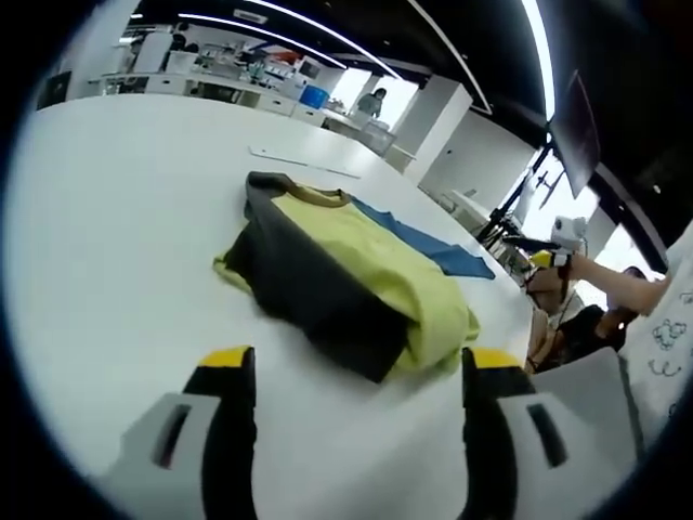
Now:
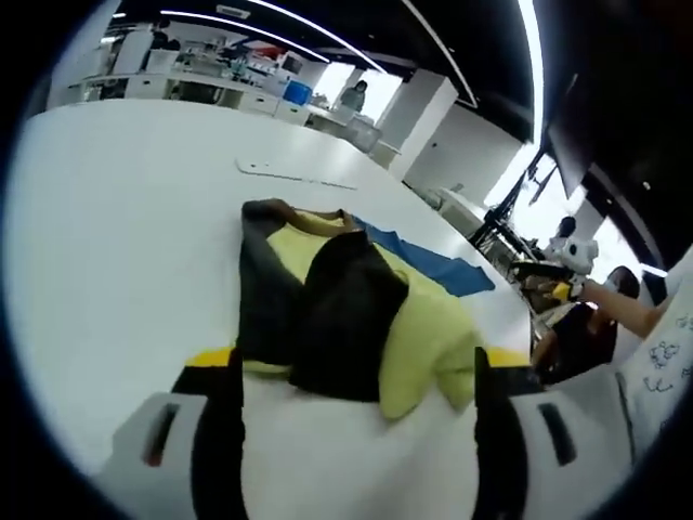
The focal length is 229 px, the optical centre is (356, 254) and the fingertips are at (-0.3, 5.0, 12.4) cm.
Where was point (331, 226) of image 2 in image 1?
[327, 199]
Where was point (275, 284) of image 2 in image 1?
[272, 237]
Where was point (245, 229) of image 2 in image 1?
[248, 194]
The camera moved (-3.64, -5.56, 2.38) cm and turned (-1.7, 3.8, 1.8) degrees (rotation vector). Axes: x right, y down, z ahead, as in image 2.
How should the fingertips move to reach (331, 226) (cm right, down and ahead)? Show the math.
Match in image 1: (327, 199)
Lens distortion: small
With the camera's turn undone = (327, 199) rotated by (1.7, -3.8, -1.8) degrees = (309, 192)
Parallax in y = 192 − 226 = -34 px
Pixels from centre = 192 − 254 = -62 px
Depth = (focal length × move down − pixels from centre × move ahead) ÷ parallax = (229 × (-5.56) − (-62) × 2.38) ÷ (-34) = (-1273.24 − (-147.56)) ÷ (-34) = -1125.68 ÷ (-34) = 33.1 cm
Right of the camera = (x − centre x) × depth ÷ focal length = (331 − 356) × 33.1 ÷ 229 = -3.6 cm
Down from the camera = (y − centre y) × depth ÷ focal length = (226 − 254) × 33.1 ÷ 229 = -4.0 cm
From the fingertips = (right, down, depth) − fingertips = (-3.6, -4.0, 33.1) − (-0.3, 5.0, 12.4) = (-3.3, -9.0, 20.7) cm
Between the fingers? no
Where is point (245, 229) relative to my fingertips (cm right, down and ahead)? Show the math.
Match in image 1: (248, 194)
Lens distortion: too large to triangulate
Estimated depth ≈ 21.4 cm
Right of the camera ≈ -11.4 cm
Down from the camera ≈ -2.6 cm
From the fingertips = (right, down, depth) − fingertips = (-11.4, -2.6, 21.4) − (-0.3, 5.0, 12.4) = (-11.1, -7.6, 9.0) cm
Between the fingers? no
